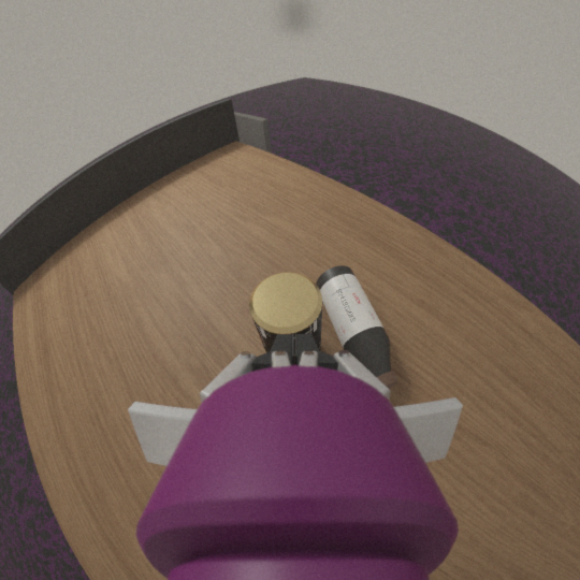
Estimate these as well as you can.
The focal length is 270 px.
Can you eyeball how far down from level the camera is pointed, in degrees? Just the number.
54
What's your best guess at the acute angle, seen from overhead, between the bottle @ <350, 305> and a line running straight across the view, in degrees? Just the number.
73
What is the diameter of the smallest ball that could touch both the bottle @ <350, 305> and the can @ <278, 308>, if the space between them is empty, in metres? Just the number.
0.021
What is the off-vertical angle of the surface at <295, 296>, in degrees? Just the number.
90
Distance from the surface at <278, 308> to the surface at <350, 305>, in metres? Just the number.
0.110
